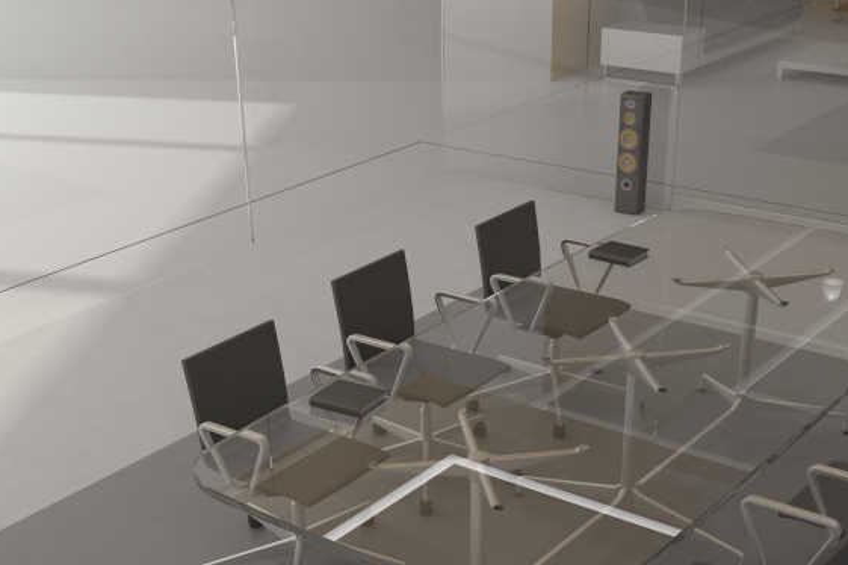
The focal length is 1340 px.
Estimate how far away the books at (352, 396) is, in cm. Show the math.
Edges: (316, 391), (380, 405)
Real span ≈ 20.2 cm
Span in the image = sqrt((380 - 316)^2 + (405 - 391)^2) = 66 px
Distance from the camera = focal length * real span / span in the image = 1340 * 20.2 / 66 = 410.1 cm
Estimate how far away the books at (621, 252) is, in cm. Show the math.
Edges: (591, 248), (645, 258)
Real span ≈ 21.6 cm
Span in the image = sqrt((645 - 591)^2 + (258 - 248)^2) = 55 px
Distance from the camera = focal length * real span / span in the image = 1340 * 21.6 / 55 = 526.3 cm
